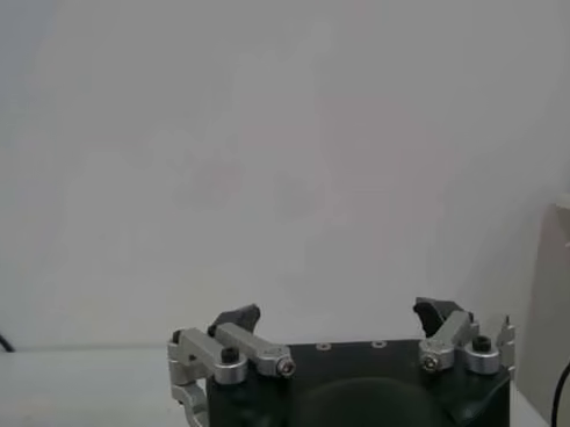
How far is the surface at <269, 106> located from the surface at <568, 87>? ~414 millimeters
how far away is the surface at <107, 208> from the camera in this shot I'd say 582 millimeters.
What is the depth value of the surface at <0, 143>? Roughly 577 millimeters.
